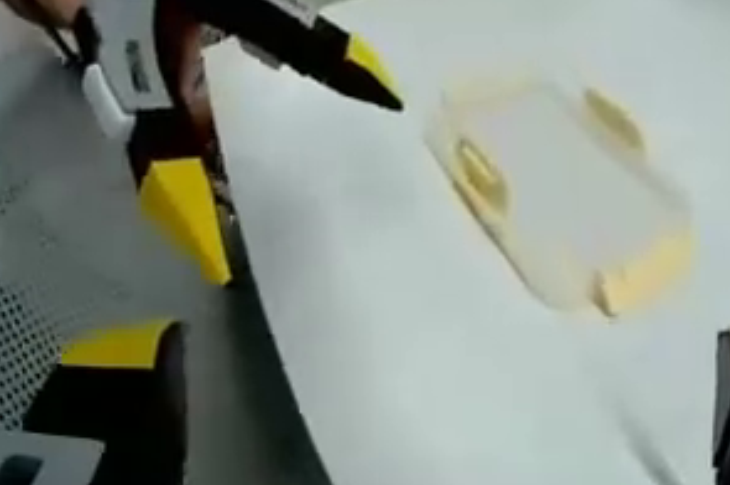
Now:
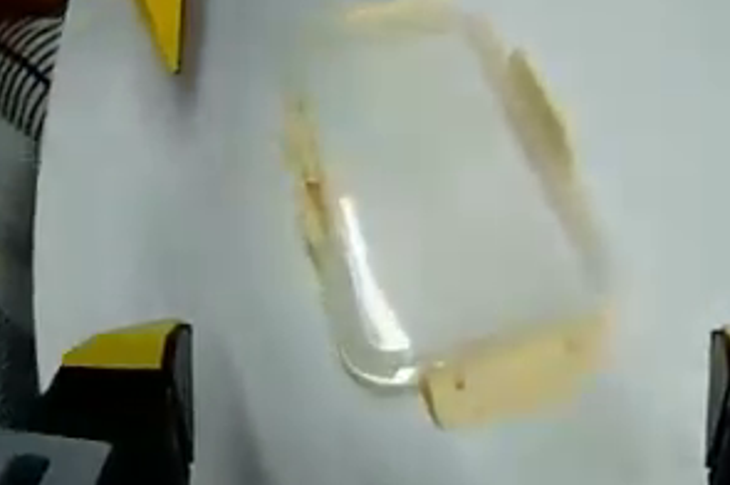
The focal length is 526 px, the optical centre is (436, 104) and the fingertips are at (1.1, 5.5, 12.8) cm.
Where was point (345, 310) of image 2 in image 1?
[526, 263]
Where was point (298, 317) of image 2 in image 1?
[497, 282]
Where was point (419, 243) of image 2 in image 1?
[561, 215]
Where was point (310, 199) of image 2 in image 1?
[485, 199]
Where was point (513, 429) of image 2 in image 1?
[652, 310]
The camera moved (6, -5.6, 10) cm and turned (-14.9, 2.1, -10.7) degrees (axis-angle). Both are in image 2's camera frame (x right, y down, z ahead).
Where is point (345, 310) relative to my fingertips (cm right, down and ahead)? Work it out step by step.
In image 1: (526, 263)
Lens distortion: noticeable, but triangulation still works here
Corrected for the turn = (526, 263) rotated by (14.9, -2.1, 10.7) degrees = (486, 133)
Shift in y = 133 − 310 = -177 px
Pixels from centre = 133 − 104 = 29 px
Depth = (focal length × move down − pixels from centre × move ahead) / shift = (526 × (-5.6) − 29 × 10) / (-177) = (-2945.6 − 290) / (-177) = -3235.6 / (-177) = 18.3 cm
Right of the camera ≈ -3.4 cm
Down from the camera ≈ 7.6 cm
From the fingertips = (right, down, depth) − fingertips = (-3.4, 7.6, 18.3) − (1.1, 5.5, 12.8) = (-4.5, 2.1, 5.5) cm
Between the fingers? no
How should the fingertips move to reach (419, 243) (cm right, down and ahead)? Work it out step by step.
In image 1: (561, 215)
Lens distortion: small
Corrected for the turn = (561, 215) rotated by (14.9, -2.1, 10.7) degrees = (528, 96)
Shift in y = 96 − 243 = -147 px
Pixels from centre = 96 − 104 = -8 px
Depth = (focal length × move down − pixels from centre × move ahead) / shift = (526 × (-5.6) − (-8) × 10) / (-147) = (-2945.6 − (-80)) / (-147) = -2865.6 / (-147) = 19.5 cm
Right of the camera ≈ -0.6 cm
Down from the camera ≈ 5.3 cm
From the fingertips = (right, down, depth) − fingertips = (-0.6, 5.3, 19.5) − (1.1, 5.5, 12.8) = (-1.7, -0.2, 6.7) cm
Between the fingers? no
